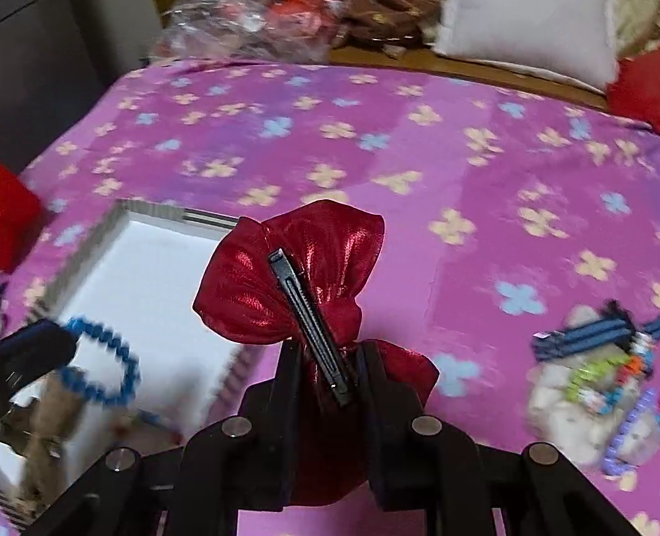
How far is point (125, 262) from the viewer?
365mm

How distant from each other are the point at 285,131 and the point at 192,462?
0.481m

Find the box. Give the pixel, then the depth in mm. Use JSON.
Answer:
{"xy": [144, 250], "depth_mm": 371}

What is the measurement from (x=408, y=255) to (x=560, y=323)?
0.486ft

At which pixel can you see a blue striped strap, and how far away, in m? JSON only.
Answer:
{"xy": [615, 325], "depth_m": 0.223}

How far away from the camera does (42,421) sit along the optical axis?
228 mm

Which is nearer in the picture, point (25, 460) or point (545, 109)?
point (25, 460)

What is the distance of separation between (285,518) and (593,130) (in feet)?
1.884

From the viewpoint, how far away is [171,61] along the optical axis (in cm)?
72.9

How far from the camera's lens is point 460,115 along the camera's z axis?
0.470 meters

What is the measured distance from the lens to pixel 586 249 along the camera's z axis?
0.316 meters

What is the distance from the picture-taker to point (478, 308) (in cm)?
29.4

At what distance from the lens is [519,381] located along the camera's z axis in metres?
0.251

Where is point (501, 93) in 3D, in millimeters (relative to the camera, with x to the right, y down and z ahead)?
(271, -271, 511)

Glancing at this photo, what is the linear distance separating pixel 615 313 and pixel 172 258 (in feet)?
1.320

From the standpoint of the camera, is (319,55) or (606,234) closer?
(606,234)

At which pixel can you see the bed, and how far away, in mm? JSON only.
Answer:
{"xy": [441, 151], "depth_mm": 422}

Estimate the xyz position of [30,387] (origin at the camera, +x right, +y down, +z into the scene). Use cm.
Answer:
(-29.3, 12.1, 27.7)

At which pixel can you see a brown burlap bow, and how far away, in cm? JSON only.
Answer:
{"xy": [39, 430], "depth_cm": 22.4}

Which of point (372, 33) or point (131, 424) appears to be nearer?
point (131, 424)

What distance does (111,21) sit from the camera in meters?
1.205

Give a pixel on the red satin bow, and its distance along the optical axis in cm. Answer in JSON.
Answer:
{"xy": [299, 275], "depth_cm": 12.4}
